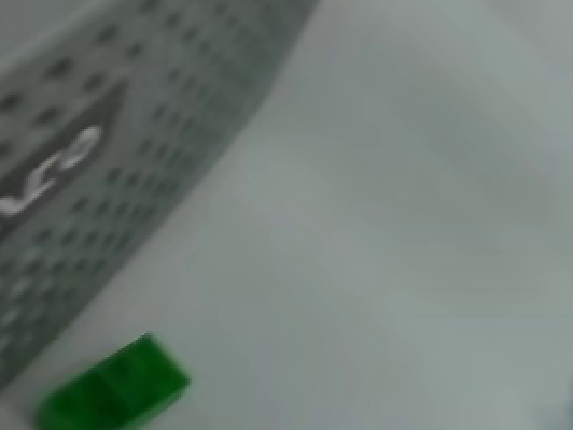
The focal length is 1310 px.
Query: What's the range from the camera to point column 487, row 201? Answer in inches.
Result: Looks like 15.5 in.
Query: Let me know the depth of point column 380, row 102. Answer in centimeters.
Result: Looks like 40.2 cm.
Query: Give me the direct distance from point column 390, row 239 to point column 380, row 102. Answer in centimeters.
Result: It comes to 5.2 cm.
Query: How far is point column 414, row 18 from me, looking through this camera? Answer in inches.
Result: Point column 414, row 18 sits about 17.0 in away.
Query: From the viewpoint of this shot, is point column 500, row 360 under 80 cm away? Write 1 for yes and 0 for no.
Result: 1
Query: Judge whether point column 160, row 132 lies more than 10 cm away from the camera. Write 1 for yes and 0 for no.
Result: 1
